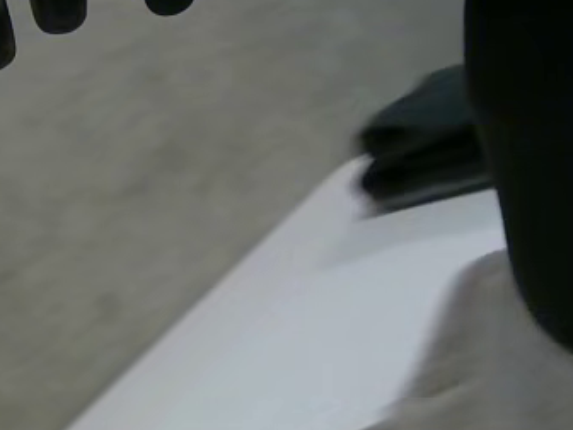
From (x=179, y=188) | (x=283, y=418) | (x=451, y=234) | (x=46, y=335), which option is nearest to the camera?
(x=283, y=418)

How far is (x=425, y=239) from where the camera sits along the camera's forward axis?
56.2 cm

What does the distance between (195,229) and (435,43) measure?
0.636 m

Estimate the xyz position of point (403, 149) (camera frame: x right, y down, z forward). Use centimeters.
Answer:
(10.1, -5.7, 62.1)

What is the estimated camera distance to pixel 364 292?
0.535 m

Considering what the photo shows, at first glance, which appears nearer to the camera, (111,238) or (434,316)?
(434,316)

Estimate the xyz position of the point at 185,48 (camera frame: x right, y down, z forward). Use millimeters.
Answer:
(-134, -218, 886)

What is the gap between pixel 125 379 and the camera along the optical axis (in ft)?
2.300

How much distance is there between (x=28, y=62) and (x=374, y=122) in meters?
0.392

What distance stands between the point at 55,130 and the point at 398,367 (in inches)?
19.80

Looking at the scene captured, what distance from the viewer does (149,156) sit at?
81.4 cm

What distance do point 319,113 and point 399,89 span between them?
0.196 meters

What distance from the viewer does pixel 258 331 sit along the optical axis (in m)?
0.596

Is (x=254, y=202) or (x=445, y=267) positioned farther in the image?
(x=254, y=202)

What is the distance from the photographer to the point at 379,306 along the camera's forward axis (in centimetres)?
49.7

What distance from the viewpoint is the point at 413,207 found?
0.649 meters

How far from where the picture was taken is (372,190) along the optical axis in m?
0.669

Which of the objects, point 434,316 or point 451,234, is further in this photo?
point 451,234

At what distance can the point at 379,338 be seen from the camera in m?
0.454

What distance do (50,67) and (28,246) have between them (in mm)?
214

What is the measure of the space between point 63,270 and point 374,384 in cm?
42.6

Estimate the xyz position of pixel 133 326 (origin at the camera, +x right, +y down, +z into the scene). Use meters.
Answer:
(-0.175, 0.128, 0.750)

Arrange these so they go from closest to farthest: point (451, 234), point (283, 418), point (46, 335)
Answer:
point (283, 418), point (451, 234), point (46, 335)
